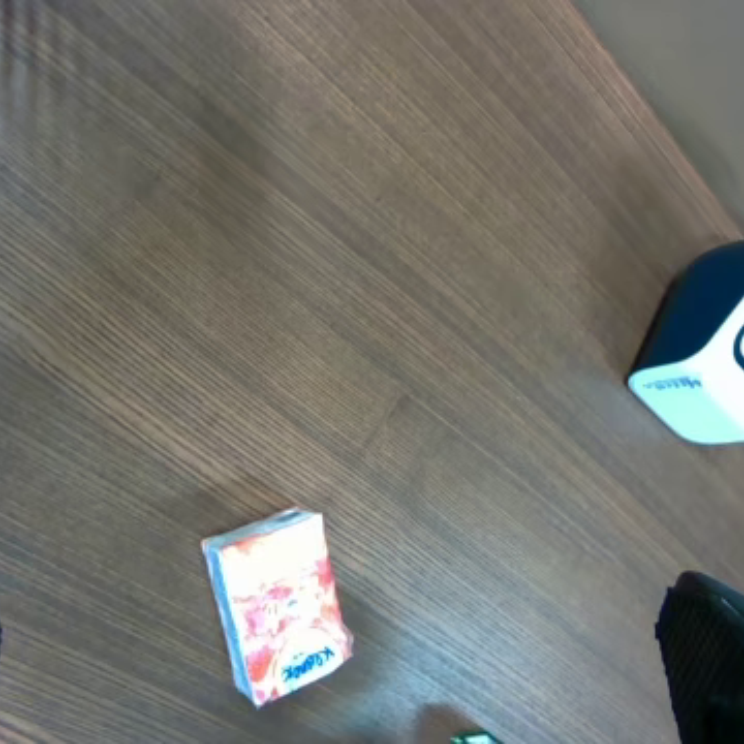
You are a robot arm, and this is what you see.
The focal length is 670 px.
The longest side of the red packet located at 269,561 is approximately 7 cm.
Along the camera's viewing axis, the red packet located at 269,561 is 29 cm out.
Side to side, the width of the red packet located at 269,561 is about 5 cm.
